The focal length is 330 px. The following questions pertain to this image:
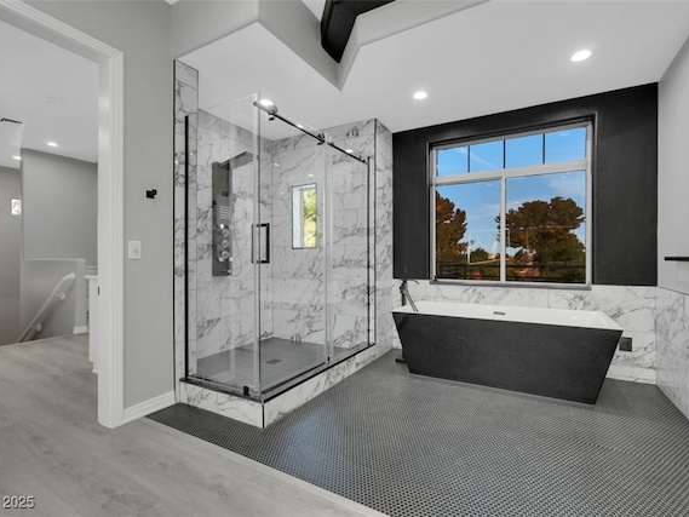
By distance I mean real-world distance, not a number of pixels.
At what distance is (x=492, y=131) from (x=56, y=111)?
493 centimetres

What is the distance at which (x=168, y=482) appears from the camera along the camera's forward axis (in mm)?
1642

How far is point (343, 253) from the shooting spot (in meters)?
3.82

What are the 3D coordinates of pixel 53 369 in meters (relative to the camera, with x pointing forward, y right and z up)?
(3.26, -2.79, -1.07)

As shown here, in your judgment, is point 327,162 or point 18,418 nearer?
point 18,418

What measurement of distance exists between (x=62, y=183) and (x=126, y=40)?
4657 mm

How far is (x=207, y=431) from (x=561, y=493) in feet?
6.57

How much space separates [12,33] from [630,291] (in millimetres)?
5479

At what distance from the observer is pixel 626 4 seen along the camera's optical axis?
75.6 inches

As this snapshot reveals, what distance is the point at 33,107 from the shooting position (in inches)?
148

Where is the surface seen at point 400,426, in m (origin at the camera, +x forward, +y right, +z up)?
(2.19, 0.38, -1.12)

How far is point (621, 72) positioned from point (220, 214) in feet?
11.7

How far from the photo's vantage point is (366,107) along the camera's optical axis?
343cm

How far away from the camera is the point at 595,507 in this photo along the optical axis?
1.45m

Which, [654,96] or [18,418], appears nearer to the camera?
[18,418]

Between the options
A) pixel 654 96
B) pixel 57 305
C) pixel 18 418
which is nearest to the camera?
pixel 18 418

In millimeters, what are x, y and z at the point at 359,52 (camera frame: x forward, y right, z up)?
(2466, 113, 1543)

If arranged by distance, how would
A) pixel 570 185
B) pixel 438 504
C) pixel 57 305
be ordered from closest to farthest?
pixel 438 504 → pixel 570 185 → pixel 57 305

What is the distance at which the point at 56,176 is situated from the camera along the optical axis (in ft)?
18.2

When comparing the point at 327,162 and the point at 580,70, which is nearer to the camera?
the point at 580,70

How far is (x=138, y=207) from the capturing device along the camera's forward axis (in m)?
2.32

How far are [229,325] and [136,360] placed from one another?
0.75 m

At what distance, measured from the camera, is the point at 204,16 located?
239cm
